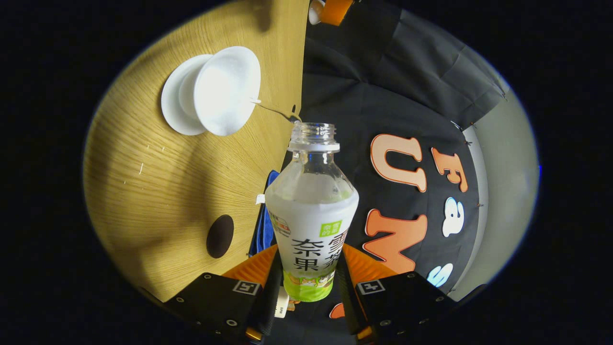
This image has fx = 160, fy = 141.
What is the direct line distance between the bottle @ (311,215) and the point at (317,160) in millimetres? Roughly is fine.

34 mm

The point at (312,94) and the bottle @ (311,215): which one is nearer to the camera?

The bottle @ (311,215)

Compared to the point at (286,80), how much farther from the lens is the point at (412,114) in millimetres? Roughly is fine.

260 mm

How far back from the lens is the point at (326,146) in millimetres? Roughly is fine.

80 mm

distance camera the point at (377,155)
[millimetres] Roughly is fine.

595 mm

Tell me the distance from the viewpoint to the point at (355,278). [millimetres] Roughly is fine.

76 mm

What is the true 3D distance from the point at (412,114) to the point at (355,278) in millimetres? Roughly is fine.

942 mm

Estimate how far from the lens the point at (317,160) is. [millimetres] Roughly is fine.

84 mm

